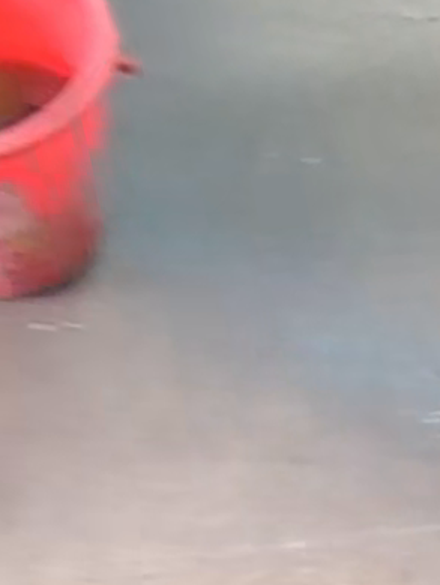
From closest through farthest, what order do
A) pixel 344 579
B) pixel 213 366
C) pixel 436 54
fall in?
pixel 344 579 → pixel 213 366 → pixel 436 54

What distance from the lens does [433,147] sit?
107.3 cm

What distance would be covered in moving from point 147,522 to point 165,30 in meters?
0.554

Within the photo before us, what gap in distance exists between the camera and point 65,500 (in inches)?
33.16

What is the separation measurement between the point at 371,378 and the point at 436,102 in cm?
33.8

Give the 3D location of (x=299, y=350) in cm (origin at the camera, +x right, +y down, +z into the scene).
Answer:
(7.1, 5.2, 93.6)

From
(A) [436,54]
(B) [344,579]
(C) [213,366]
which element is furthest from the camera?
(A) [436,54]

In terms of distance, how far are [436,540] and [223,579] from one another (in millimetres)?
176

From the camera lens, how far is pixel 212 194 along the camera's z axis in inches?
40.36

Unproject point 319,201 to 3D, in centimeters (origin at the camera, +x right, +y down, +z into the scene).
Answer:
(9.8, -8.9, 104.0)

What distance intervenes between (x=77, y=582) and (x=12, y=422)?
15.9 centimetres

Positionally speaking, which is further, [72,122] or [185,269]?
[185,269]

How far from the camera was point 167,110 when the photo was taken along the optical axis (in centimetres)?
106.4

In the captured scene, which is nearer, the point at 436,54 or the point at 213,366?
the point at 213,366

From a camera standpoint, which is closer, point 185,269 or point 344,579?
point 344,579

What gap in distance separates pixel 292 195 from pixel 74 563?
1.395ft

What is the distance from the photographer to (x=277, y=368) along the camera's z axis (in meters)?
0.921

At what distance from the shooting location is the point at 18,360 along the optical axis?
36.46 inches

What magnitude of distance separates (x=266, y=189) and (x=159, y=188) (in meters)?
0.107

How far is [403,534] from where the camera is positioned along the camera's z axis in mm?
835

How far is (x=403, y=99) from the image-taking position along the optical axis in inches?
43.77

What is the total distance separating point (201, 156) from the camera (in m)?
1.046

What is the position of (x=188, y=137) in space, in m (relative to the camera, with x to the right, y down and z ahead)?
(-0.031, -0.155, 1.057)
